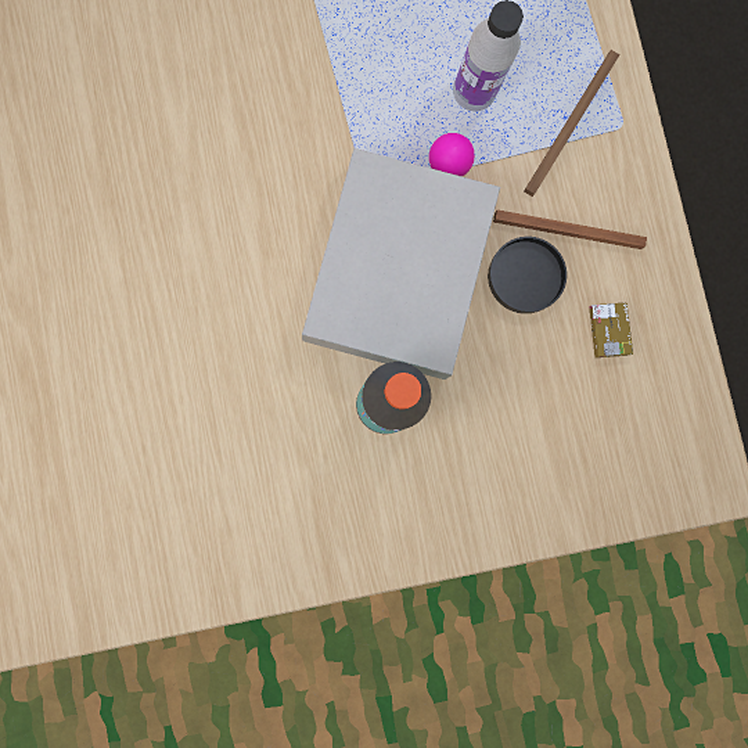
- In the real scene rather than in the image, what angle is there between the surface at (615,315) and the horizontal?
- 0 deg.
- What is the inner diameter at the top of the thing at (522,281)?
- 8 cm.
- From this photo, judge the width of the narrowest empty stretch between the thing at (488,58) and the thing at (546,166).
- 8 cm.
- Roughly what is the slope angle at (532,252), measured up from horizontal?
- 0 deg.
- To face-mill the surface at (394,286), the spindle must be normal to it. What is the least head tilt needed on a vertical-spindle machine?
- 0 deg.
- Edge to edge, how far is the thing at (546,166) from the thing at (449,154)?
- 6 cm.
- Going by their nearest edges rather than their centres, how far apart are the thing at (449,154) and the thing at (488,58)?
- 4 cm.
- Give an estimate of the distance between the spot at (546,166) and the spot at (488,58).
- 15 cm.
